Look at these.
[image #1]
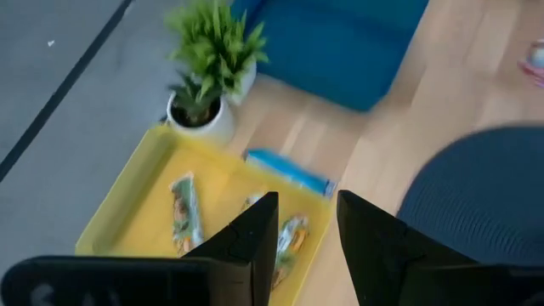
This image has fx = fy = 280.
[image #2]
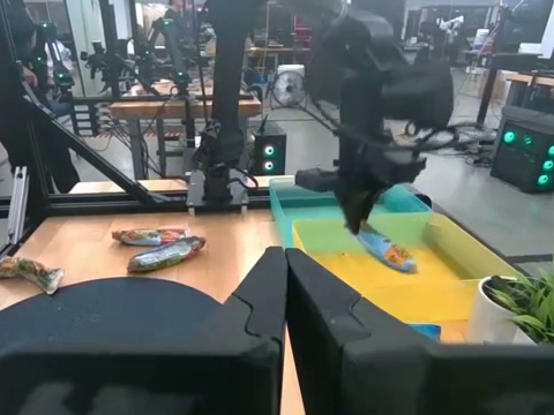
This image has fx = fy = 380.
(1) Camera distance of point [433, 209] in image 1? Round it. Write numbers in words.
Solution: Thirty-five centimetres.
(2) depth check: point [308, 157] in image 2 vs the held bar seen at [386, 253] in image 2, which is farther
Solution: Point [308, 157] in image 2.
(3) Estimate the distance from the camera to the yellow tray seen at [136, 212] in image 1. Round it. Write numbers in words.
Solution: Thirty-nine centimetres.
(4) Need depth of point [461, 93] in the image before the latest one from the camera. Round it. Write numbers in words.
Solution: Forty centimetres.
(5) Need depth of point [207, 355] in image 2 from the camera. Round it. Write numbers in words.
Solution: Three centimetres.
